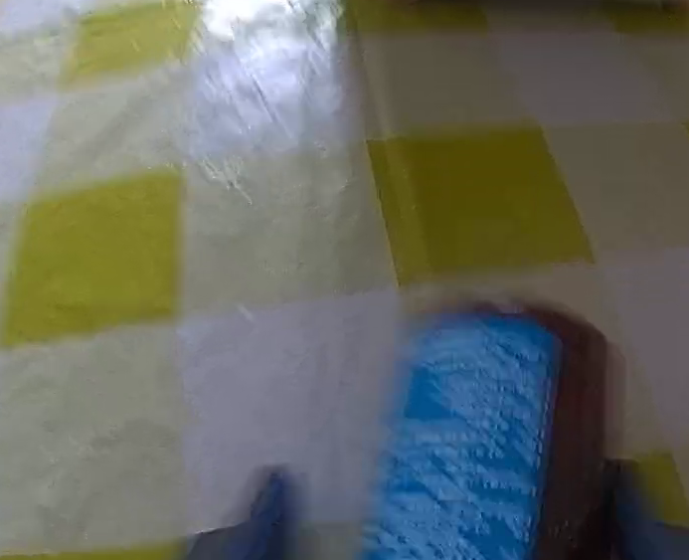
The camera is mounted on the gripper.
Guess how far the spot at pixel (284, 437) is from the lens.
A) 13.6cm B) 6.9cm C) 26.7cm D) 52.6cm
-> A
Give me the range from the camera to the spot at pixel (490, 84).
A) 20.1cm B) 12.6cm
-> A
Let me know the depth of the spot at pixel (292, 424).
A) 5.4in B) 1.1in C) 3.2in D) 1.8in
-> A
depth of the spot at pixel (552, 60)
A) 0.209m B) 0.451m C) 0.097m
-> A
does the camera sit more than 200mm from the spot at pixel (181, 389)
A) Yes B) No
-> B
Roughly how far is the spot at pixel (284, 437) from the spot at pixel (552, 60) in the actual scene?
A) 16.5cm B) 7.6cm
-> A
